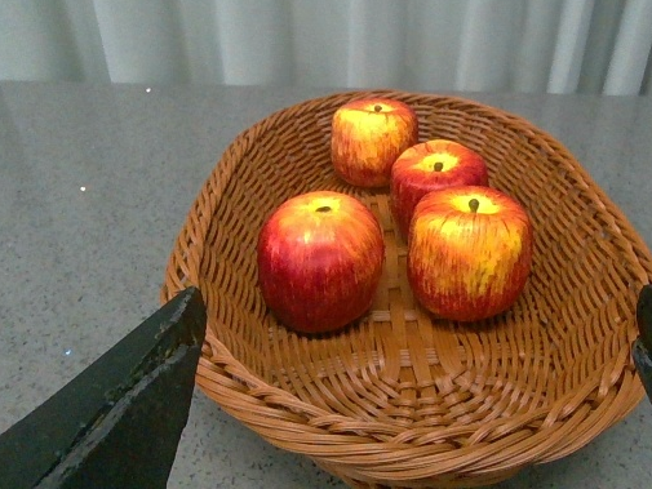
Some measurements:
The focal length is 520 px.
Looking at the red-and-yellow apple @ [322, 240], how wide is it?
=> Around 0.064 metres.
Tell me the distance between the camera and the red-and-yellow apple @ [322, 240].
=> Around 0.256 metres.
